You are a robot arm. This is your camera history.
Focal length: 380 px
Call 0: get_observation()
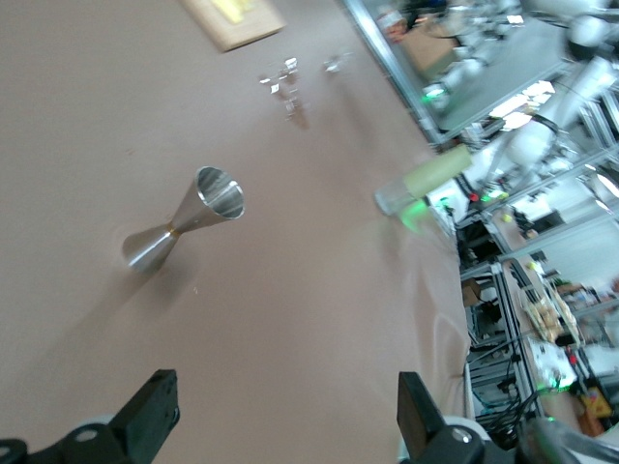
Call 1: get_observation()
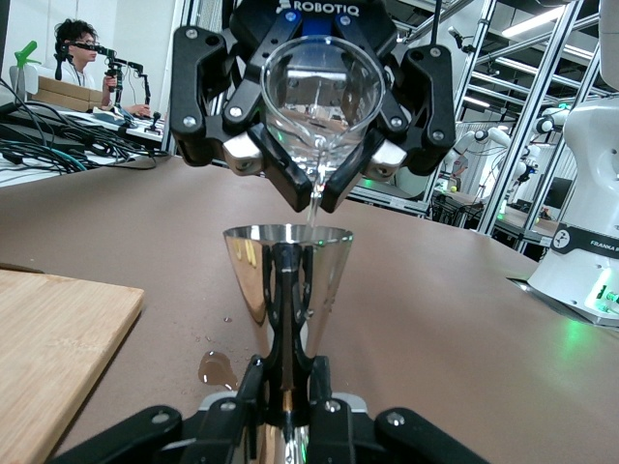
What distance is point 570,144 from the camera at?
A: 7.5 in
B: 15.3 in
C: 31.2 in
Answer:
C
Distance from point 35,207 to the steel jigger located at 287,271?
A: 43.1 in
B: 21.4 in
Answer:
B
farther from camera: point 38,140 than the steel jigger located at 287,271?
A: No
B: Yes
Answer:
B
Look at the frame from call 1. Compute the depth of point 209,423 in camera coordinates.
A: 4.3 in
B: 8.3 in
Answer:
A
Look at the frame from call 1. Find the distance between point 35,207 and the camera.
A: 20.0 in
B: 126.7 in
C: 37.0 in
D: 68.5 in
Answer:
A
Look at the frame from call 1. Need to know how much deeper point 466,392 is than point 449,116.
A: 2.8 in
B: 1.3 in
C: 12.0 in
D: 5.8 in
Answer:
D
